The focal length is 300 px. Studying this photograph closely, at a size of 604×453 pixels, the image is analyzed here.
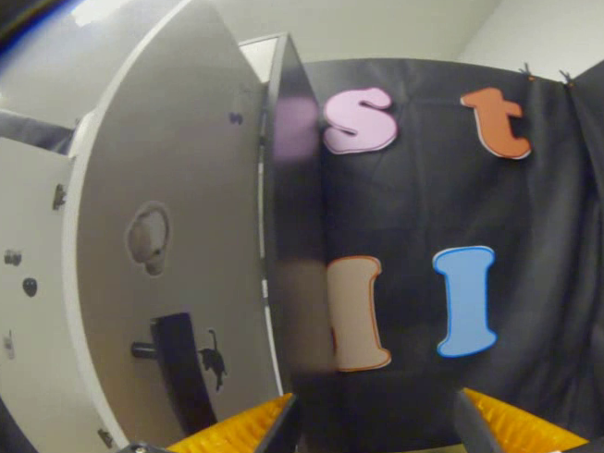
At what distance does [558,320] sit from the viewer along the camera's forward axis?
51.7 cm

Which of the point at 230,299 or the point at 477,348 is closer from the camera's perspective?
the point at 230,299

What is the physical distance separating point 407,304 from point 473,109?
64.4cm

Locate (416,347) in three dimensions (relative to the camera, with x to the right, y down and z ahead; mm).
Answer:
(263, 322, 604)

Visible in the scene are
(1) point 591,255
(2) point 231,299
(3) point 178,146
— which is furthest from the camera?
(1) point 591,255

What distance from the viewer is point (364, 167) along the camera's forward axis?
0.702 metres

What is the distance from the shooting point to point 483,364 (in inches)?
21.94

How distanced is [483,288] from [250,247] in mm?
568

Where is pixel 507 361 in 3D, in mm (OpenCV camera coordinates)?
(510, 379, 541)

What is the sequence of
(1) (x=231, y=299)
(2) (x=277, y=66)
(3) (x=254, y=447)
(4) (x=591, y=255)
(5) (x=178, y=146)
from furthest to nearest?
(4) (x=591, y=255)
(2) (x=277, y=66)
(1) (x=231, y=299)
(5) (x=178, y=146)
(3) (x=254, y=447)

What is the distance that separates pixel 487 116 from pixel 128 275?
0.890 metres

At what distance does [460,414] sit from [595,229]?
84.9 centimetres

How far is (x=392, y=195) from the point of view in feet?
2.218

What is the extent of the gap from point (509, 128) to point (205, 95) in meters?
0.782

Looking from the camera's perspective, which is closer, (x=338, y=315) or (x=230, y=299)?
(x=230, y=299)

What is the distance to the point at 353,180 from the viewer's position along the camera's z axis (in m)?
0.701

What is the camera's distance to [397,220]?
66.3cm

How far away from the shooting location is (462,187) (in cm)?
64.7

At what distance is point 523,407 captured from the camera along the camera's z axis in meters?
0.496

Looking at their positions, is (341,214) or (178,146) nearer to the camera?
(178,146)

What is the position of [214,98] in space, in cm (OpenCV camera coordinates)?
(-10.1, -15.6, 28.2)

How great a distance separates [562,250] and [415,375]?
1.772ft

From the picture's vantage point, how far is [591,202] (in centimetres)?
54.2
